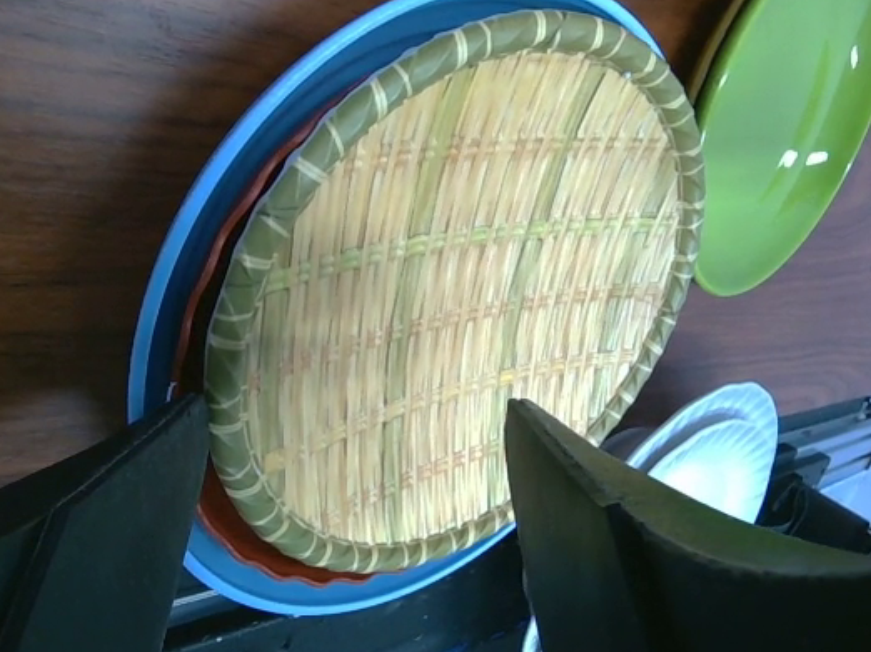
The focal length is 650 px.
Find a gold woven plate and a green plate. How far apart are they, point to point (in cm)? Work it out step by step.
Gold woven plate: pixel (474, 240), depth ≈ 18.7 cm
Green plate: pixel (793, 85), depth ≈ 27.6 cm
Difference across the image ≈ 16.7 cm
Depth difference = 27.6 − 18.7 = 8.9 cm
Distance = √(difference across the image² + depth difference²) = √(16.7² + 8.9²) = 18.9 cm
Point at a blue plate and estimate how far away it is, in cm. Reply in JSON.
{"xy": [407, 20], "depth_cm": 13.4}
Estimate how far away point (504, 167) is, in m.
0.18
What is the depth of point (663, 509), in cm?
8.3
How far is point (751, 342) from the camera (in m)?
0.39
